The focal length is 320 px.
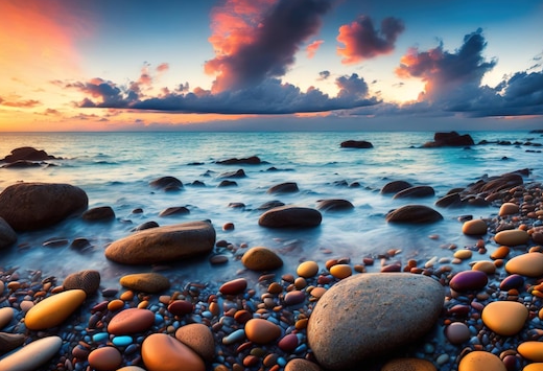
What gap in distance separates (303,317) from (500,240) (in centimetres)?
279

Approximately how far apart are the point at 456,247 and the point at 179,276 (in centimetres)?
343

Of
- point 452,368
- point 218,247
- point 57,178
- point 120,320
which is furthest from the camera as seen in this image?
point 57,178

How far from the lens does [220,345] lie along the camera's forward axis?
93.9 inches

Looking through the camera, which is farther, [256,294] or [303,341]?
[256,294]

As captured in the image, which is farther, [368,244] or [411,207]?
[411,207]

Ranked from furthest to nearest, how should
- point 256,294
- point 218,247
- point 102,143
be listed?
point 102,143
point 218,247
point 256,294

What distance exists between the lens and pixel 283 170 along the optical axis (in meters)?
14.8

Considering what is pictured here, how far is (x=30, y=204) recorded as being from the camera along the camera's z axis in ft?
18.0

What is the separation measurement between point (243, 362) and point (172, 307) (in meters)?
0.86

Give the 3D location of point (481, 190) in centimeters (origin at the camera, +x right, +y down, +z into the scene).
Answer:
(516, 13, 777)

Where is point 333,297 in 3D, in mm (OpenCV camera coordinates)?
(500, 898, 2566)

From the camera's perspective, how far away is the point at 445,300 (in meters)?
2.70

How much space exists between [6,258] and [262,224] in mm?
3580

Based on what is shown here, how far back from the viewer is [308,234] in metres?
5.07

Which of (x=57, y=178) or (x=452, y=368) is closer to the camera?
(x=452, y=368)

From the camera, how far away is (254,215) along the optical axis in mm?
6306

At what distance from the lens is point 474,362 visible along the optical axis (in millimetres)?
2000

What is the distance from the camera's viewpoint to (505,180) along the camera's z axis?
8030 mm

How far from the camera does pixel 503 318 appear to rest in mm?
2306

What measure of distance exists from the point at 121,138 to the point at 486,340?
81614 millimetres

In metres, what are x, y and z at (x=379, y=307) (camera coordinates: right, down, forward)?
(0.79, 0.90, 2.34)

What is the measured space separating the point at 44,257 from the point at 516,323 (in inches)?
206
